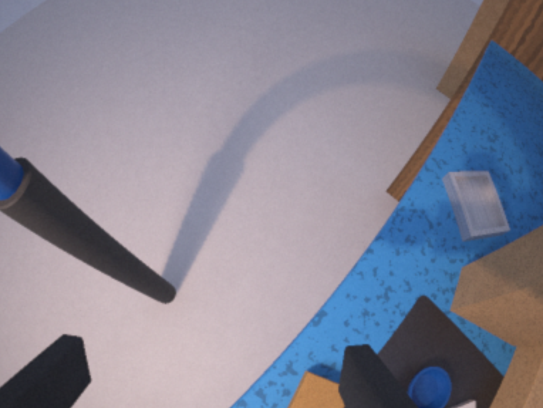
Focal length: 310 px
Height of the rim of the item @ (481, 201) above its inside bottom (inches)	0.5
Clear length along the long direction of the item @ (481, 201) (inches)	3.1
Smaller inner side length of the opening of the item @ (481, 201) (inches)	2.7
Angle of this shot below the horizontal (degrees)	64
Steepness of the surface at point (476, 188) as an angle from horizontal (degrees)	1
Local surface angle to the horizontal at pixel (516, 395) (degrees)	90
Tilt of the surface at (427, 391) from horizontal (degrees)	1
